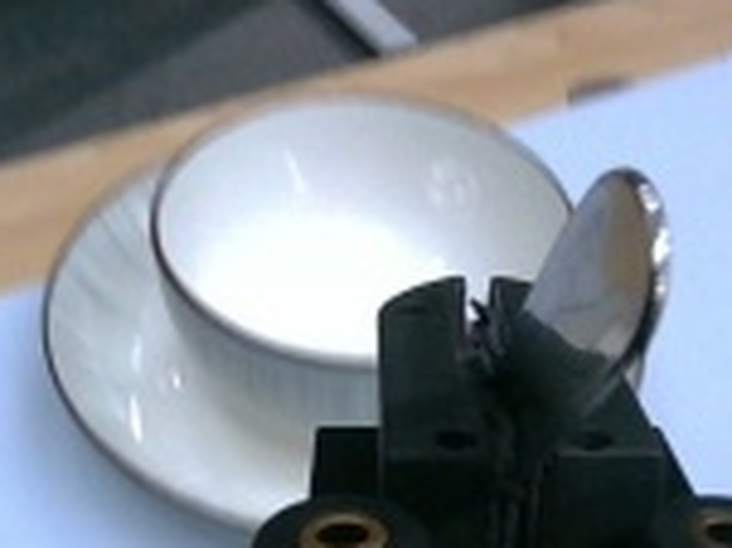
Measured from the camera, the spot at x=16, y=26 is 1713 mm away.
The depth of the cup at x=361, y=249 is 327 mm.
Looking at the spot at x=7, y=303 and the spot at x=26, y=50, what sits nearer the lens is the spot at x=7, y=303.
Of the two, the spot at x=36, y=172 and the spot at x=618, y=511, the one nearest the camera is the spot at x=618, y=511.
